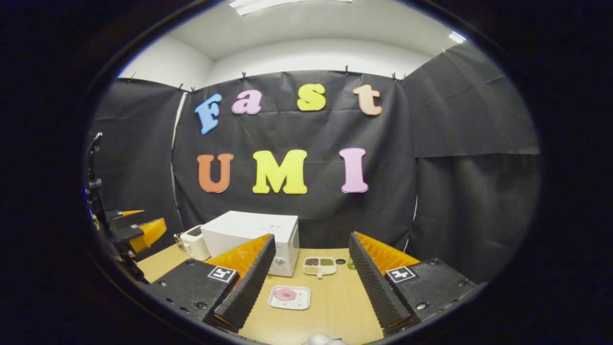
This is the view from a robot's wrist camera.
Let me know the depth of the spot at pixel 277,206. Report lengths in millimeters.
972 millimeters

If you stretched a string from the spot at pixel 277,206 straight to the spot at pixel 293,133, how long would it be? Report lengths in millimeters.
548 millimeters

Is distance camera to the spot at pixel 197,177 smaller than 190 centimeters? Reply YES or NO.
YES

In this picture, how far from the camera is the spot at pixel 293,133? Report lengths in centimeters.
94.3 centimeters

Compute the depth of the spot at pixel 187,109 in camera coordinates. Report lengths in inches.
34.2 inches

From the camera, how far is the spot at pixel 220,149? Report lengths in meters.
0.918 meters

